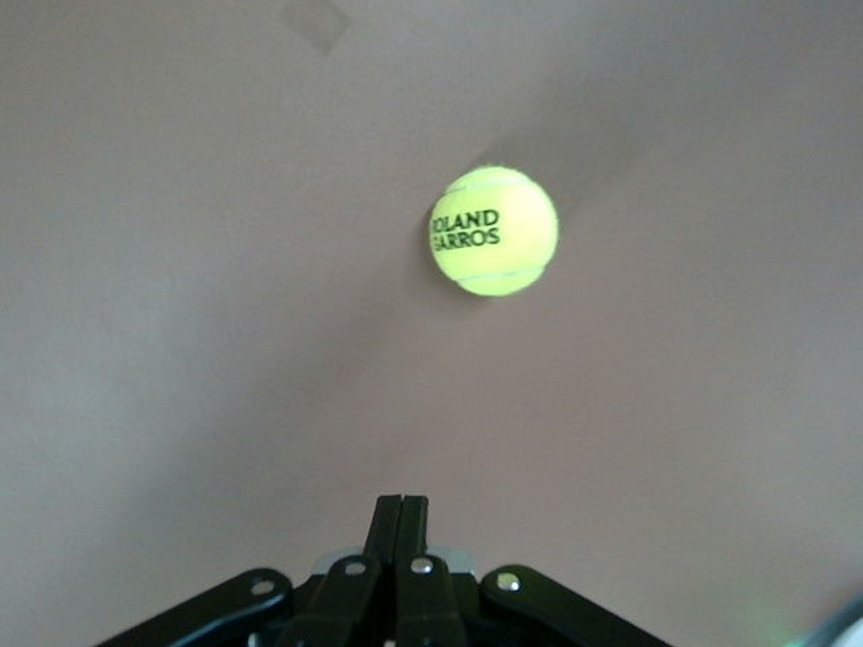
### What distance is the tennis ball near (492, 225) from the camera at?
The camera is 277 millimeters from the tennis ball near (492, 225).

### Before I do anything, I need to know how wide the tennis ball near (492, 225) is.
It's about 69 millimeters across.

